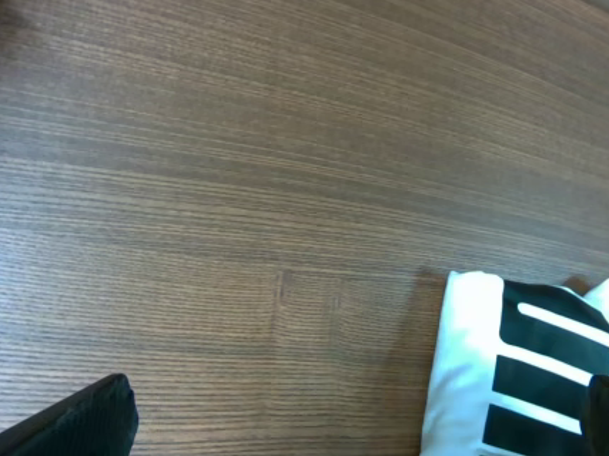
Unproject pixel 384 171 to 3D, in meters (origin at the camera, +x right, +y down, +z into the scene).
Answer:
(0.054, -0.037, 0.305)

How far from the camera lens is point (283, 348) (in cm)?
26.7

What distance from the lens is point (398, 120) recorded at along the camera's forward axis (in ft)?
1.03

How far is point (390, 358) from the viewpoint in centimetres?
28.5

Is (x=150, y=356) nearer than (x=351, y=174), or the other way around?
(x=150, y=356)

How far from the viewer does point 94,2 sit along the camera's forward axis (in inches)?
10.62

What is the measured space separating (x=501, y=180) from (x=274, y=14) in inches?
7.73

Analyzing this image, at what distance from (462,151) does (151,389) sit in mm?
250

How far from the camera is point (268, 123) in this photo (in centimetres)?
28.7

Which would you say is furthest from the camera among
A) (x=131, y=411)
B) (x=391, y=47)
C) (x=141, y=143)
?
(x=391, y=47)

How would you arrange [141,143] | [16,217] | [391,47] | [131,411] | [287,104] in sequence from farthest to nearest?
[391,47]
[287,104]
[141,143]
[16,217]
[131,411]

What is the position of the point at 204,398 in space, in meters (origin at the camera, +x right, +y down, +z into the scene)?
(-0.052, 0.090, 0.251)

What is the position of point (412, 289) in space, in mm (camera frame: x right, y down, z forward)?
(71, 41, 297)

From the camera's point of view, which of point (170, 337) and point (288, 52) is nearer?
point (170, 337)

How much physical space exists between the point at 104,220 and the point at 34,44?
98mm

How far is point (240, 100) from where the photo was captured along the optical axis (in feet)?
0.93

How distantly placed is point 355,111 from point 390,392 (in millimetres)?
182

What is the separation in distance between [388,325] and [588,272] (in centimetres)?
18.4

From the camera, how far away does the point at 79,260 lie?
0.25 m

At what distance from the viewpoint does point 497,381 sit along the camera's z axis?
0.26 m

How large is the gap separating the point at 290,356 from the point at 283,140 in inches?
5.09

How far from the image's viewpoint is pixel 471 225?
31.8 centimetres

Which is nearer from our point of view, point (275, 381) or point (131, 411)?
point (131, 411)
